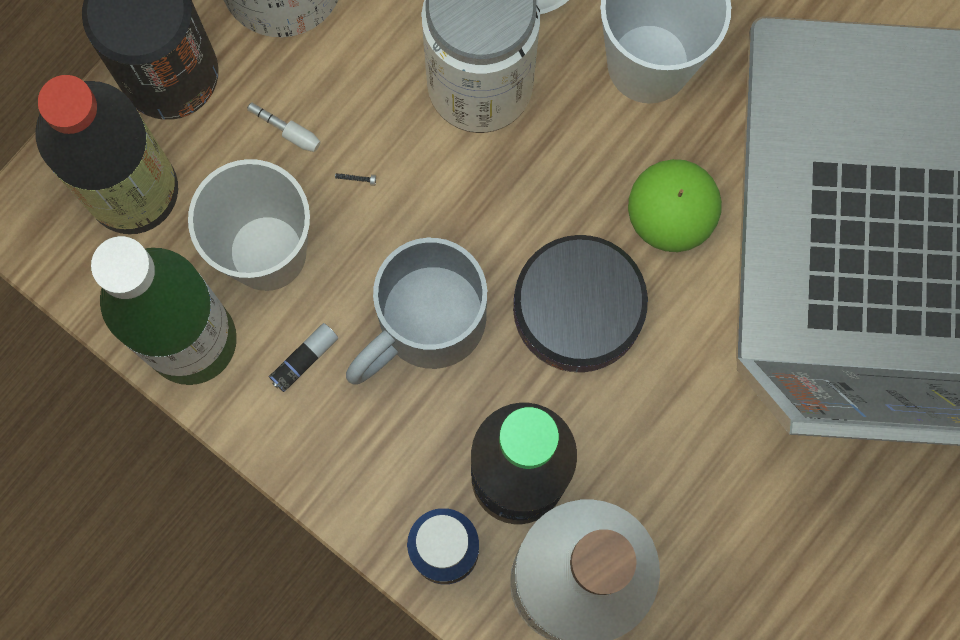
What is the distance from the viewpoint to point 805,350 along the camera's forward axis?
1.129m

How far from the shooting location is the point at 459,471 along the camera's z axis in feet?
3.695

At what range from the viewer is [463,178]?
1.161 metres

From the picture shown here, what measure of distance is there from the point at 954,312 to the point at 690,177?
195mm

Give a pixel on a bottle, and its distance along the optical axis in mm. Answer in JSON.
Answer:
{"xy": [443, 546], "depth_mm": 1010}

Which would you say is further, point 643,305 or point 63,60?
point 63,60

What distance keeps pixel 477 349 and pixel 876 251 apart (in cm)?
26.7

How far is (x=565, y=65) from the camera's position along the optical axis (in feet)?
3.855

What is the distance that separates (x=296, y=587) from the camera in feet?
5.964

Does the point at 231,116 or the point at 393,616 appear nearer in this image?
the point at 231,116

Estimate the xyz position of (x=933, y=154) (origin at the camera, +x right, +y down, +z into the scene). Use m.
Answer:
(0.298, -0.109, 1.153)

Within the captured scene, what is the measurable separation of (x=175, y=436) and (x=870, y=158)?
3.052 feet

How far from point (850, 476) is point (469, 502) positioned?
0.804 ft

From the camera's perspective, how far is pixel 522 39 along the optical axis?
3.356 ft

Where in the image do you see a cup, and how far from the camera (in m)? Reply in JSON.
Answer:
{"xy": [660, 43], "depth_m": 1.174}

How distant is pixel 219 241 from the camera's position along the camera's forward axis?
3.665ft

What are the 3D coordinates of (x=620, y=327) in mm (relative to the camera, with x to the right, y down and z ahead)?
(89, 5, 1108)

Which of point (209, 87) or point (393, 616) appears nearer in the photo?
point (209, 87)

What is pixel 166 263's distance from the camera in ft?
3.209
